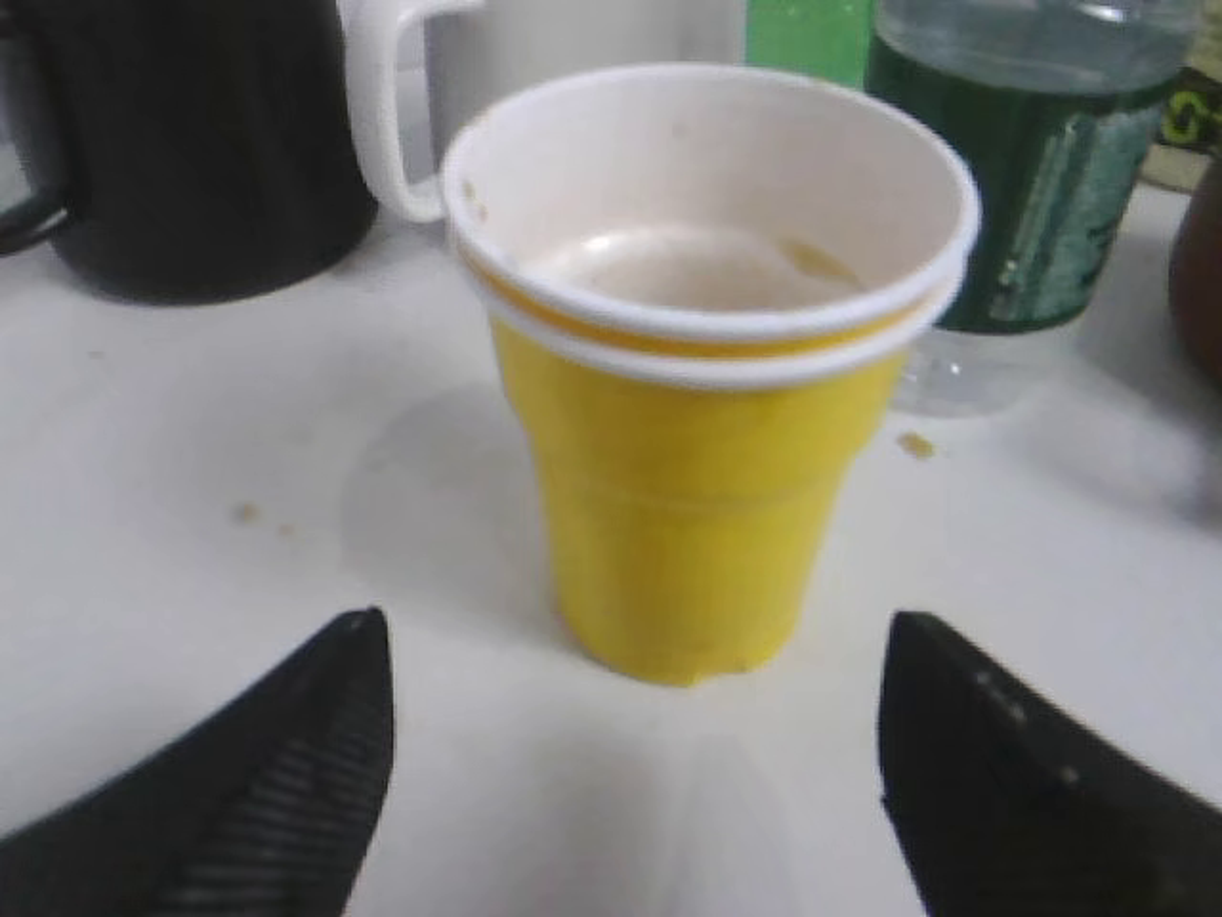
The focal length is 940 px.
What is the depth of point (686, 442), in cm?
11.7
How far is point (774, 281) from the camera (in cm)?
15.6
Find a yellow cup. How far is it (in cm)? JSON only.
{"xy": [711, 383], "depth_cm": 10.8}
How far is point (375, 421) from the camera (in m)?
0.217
